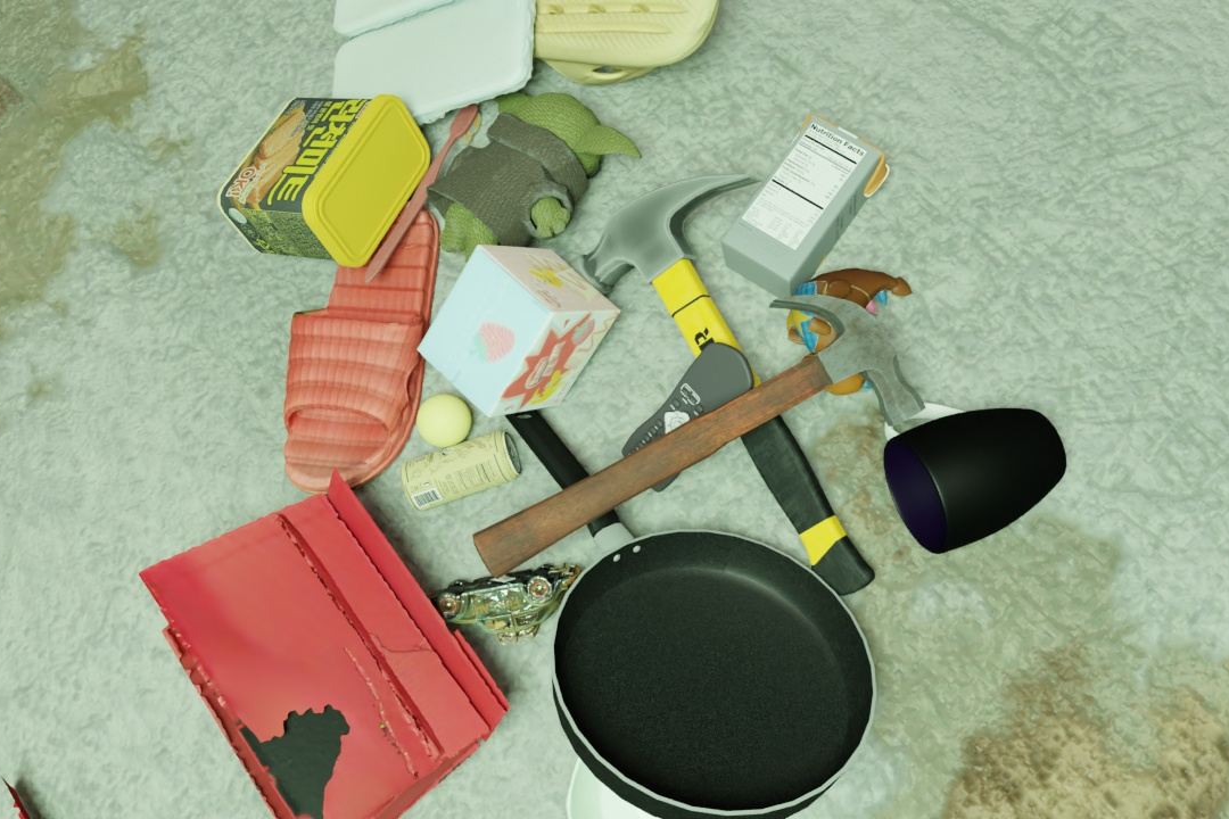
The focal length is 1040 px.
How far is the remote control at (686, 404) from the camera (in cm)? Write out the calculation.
Edge pixels: (623, 449), (754, 376)
Actual size across the line of sight ≈ 10.6 cm
Size in pixels = sqrt((754 - 623)^2 + (449 - 376)^2) = 150 px
Depth = focal length * actual size / size in pixels = 1040 * 10.6 / 150 = 73.5 cm
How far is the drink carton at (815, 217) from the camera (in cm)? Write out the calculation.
Edge pixels: (856, 135), (752, 282)
Actual size across the line of sight ≈ 13.5 cm
Size in pixels = sqrt((856 - 752)^2 + (282 - 135)^2) = 180 px
Depth = focal length * actual size / size in pixels = 1040 * 13.5 / 180 = 78.0 cm
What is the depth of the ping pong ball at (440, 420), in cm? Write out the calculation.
Edge pixels: (415, 420), (473, 420)
Actual size across the line of sight ≈ 4.3 cm
Size in pixels = 473 - 415 = 58 px
Depth = focal length * actual size / size in pixels = 1040 * 4.3 / 58 = 77.1 cm
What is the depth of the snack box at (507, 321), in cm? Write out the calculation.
Edge pixels: (566, 260), (471, 404)
Actual size across the line of sight ≈ 12.3 cm
Size in pixels = sqrt((566 - 471)^2 + (404 - 260)^2) = 173 px
Depth = focal length * actual size / size in pixels = 1040 * 12.3 / 173 = 73.9 cm
